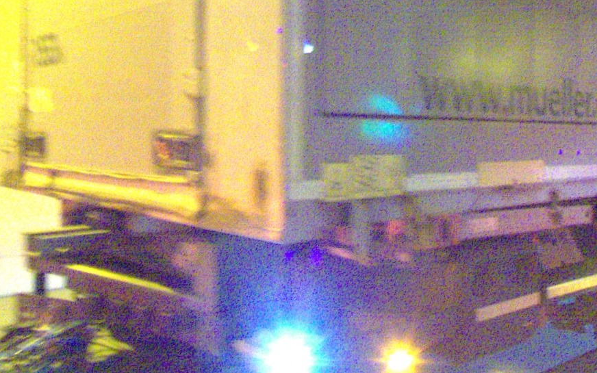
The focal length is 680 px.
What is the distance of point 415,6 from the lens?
7.73 ft

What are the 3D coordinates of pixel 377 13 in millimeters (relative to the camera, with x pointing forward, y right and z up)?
(2084, 245, 518)

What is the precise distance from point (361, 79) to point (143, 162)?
0.95m

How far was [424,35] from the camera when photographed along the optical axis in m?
2.41

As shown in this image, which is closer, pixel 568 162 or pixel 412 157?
pixel 412 157

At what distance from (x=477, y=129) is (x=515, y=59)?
389 millimetres

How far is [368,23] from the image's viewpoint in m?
2.21

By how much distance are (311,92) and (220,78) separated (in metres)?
0.34

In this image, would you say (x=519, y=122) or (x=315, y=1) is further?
(x=519, y=122)

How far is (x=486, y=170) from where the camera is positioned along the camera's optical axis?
8.41ft

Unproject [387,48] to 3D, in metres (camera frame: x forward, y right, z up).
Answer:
(2.15, 0.28, 0.43)

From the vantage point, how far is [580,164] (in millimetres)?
3046

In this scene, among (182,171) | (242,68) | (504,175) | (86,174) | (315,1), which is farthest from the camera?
(86,174)

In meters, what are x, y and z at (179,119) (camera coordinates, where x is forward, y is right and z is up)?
(2.36, -0.42, 0.23)

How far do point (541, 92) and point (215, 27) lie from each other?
4.84 feet

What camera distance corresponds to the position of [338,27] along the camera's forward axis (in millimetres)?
2024

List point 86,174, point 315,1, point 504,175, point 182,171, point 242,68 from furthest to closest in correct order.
point 86,174, point 504,175, point 182,171, point 242,68, point 315,1

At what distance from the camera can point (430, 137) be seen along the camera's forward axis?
7.96 feet

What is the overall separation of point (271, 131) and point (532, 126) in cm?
139

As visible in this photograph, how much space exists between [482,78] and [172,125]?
1116 mm

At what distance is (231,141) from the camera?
6.98 ft

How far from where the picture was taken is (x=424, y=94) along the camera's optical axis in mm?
2411

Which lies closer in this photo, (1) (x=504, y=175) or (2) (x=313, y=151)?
(2) (x=313, y=151)
